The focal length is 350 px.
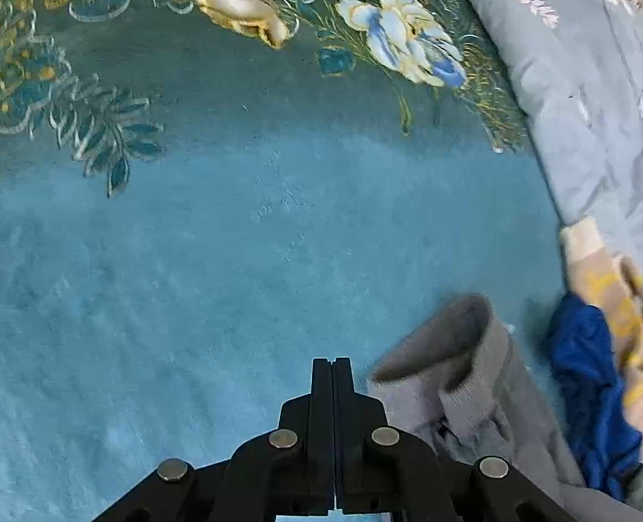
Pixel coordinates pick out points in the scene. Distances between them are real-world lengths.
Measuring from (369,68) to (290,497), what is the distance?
34.9 cm

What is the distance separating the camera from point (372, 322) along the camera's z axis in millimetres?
233

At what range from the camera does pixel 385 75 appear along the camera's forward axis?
1.037ft

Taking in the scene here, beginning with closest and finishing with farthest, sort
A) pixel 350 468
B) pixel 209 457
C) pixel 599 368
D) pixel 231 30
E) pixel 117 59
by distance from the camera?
pixel 350 468 → pixel 209 457 → pixel 117 59 → pixel 231 30 → pixel 599 368

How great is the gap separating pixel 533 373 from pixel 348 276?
0.816ft

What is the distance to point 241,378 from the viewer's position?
0.183 metres

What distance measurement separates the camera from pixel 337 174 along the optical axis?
251mm

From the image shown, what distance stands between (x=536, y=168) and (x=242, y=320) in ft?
1.503

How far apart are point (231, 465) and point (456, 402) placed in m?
0.183

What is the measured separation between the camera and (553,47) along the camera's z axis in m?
0.445

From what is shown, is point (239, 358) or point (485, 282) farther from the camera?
point (485, 282)

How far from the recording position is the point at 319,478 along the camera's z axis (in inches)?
2.64

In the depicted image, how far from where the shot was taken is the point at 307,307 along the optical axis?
0.702 ft

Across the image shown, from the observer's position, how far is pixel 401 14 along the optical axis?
37.5cm

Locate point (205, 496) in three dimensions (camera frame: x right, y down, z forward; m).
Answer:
(-0.026, 0.051, 0.061)

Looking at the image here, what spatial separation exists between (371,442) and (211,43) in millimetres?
287

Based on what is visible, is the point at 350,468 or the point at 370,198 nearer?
the point at 350,468

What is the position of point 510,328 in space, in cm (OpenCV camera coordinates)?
(18.8, 6.6, 30.8)

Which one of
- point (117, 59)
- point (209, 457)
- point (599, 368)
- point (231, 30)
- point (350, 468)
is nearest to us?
point (350, 468)

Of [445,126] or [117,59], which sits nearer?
[117,59]

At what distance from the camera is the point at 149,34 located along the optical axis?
0.206 m

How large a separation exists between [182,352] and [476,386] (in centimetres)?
18.4

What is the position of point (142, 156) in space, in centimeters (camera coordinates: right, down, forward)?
(-10.8, -6.5, 18.6)
